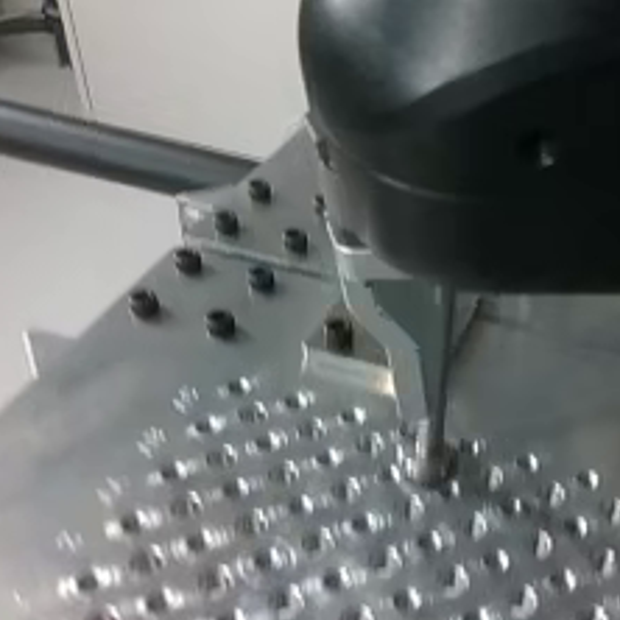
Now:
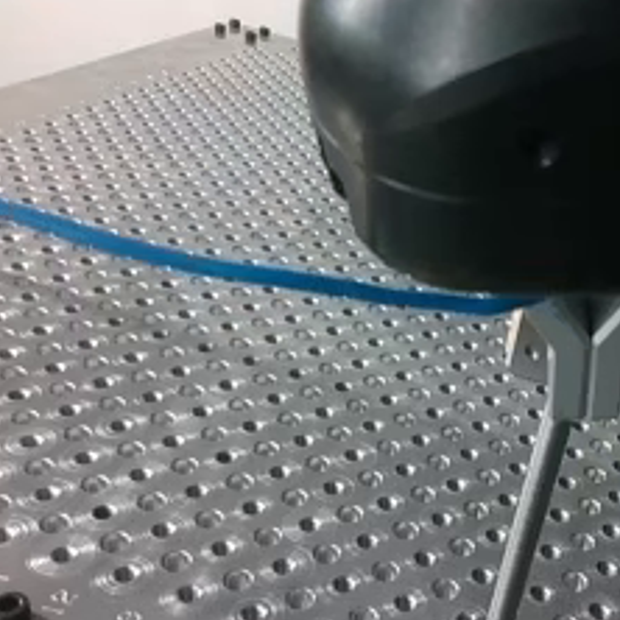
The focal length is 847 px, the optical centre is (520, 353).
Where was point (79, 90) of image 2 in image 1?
out of view
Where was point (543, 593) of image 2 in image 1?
out of view
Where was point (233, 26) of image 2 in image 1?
out of view
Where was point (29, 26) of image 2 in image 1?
out of view
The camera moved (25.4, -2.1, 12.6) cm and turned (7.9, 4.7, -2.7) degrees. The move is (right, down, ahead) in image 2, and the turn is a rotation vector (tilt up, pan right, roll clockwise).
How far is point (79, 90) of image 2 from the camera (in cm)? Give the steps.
Same point in image 1: out of view, so can't triangulate
Depth: about 58.7 cm
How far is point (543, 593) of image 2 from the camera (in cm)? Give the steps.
Same point in image 1: out of view, so can't triangulate
Depth: about 28.3 cm
